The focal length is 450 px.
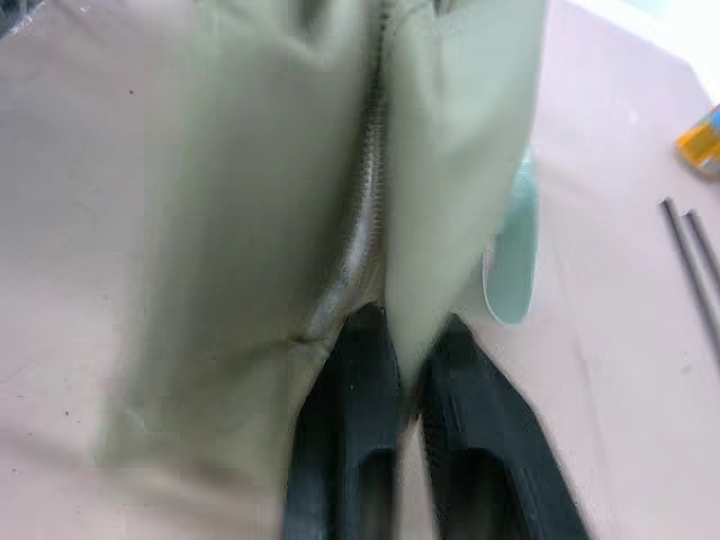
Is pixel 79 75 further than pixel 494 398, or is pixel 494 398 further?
pixel 79 75

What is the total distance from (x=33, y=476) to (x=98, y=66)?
234 millimetres

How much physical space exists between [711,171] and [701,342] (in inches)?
9.40

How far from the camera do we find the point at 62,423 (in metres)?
0.166

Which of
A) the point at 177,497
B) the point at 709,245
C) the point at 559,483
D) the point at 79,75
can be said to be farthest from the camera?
the point at 709,245

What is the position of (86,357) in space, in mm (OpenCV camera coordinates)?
(-109, 36, 179)

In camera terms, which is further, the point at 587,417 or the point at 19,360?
the point at 587,417

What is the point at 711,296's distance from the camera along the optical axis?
378mm

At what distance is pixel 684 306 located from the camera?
0.361m

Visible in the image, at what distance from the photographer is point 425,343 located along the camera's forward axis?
7.3 cm

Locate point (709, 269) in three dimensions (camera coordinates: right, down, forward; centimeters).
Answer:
(32.2, 0.0, 39.7)

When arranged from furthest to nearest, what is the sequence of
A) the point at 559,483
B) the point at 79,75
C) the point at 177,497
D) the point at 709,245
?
the point at 709,245
the point at 79,75
the point at 177,497
the point at 559,483

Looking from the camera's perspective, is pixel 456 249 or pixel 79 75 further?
pixel 79 75

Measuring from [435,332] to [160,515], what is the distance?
5.60 inches

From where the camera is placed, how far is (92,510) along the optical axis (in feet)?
0.509

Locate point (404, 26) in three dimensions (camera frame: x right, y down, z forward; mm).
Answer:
(8, -40, 72)

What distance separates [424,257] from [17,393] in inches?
6.91

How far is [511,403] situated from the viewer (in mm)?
67

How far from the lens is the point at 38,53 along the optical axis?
26.0cm

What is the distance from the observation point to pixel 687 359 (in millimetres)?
331

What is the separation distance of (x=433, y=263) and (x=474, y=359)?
17mm

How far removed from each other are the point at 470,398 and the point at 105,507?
154 mm

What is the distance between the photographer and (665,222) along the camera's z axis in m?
0.420
